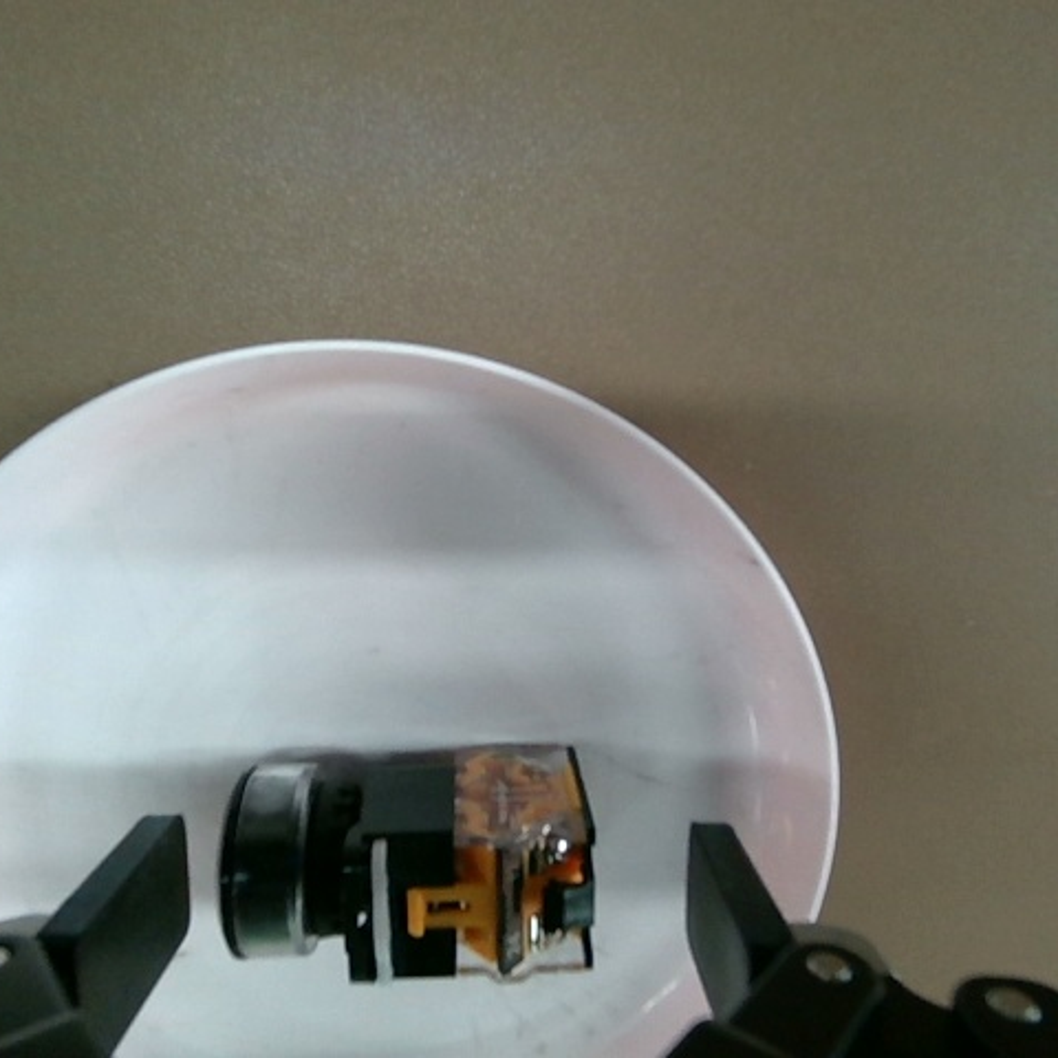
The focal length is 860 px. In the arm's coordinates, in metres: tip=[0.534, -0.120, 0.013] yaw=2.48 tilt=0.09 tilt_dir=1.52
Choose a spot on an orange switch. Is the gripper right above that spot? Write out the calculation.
Orange switch: at (419, 865)
Going straight down, the gripper lands at: (445, 843)
Offset right in the image ≈ -0.004 m
Offset up in the image ≈ 0.006 m (measured in the arm's xy plane; from this camera angle, the point appears below the landing spot)
Image right, in the arm's axes = (cos(yaw), sin(yaw)) = (cos(2.48), sin(2.48)) = (-0.789, 0.614)
Image up, in the arm's axes = (-sin(yaw), cos(yaw)) = (-0.614, -0.789)
Move = offset right * image right + offset up * image up = -0.004 * (-0.789, 0.614) + 0.006 * (-0.614, -0.789) = (-0.001, -0.007) m
Goal = tip + move = (0.534, -0.120) + (-0.001, -0.007) = (0.533, -0.127) m
Length of the move = sqrt((-0.001)^2 + (-0.007)^2) = 0.007 m
Lined up (within 0.02 m)? 0.007 < 0.02, so yes
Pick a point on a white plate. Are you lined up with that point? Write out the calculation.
White plate: at (344, 364)
Going straight down, the gripper lands at: (445, 843)
Offset right in the image ≈ -0.015 m
Offset up in the image ≈ 0.090 m
Image right, in the arm's axes = (cos(yaw), sin(yaw)) = (cos(2.48), sin(2.48)) = (-0.789, 0.614)
Image up, in the arm's axes = (-sin(yaw), cos(yaw)) = (-0.614, -0.789)
Move = offset right * image right + offset up * image up = -0.015 * (-0.789, 0.614) + 0.090 * (-0.614, -0.789) = (-0.043, -0.080) m
Goal = tip + move = (0.534, -0.120) + (-0.043, -0.080) = (0.491, -0.200) m
Length of the move = sqrt((-0.043)^2 + (-0.080)^2) = 0.091 m
Lined up (within 0.02 m)? 0.091 >= 0.02, so no
